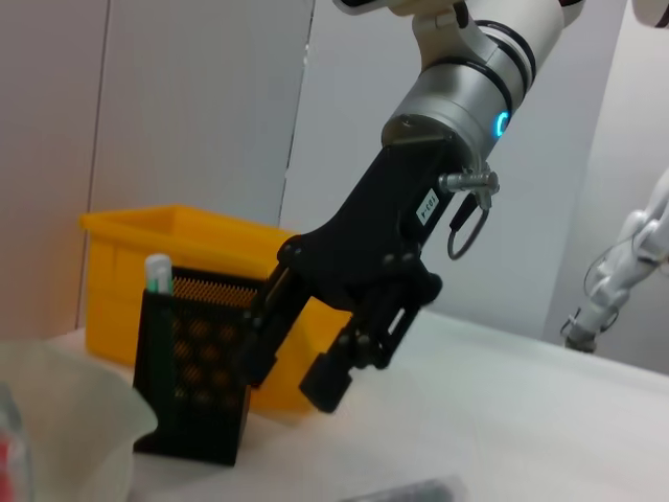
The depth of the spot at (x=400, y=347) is 70 centimetres.
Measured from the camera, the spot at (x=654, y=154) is 234 centimetres away.
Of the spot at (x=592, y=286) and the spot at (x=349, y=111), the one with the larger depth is the spot at (x=592, y=286).
